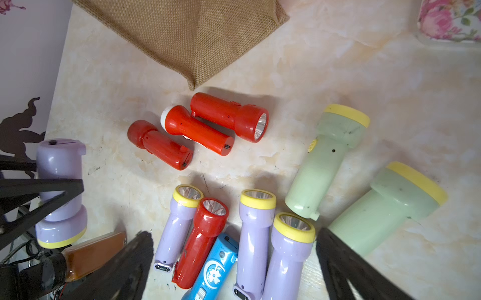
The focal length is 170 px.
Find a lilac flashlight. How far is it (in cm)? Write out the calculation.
Location: (258, 200)
Endpoints: (239, 243), (268, 246)
Size in pixels = √((268 − 239)² + (246 − 243)²) = 29 px
True size ≈ 3.6 cm
Distance = focal length × true size / size in pixels = 170 × 3.6 / 29 = 21.1 cm
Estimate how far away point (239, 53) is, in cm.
27.1
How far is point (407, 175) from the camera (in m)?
0.15
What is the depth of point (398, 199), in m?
0.16
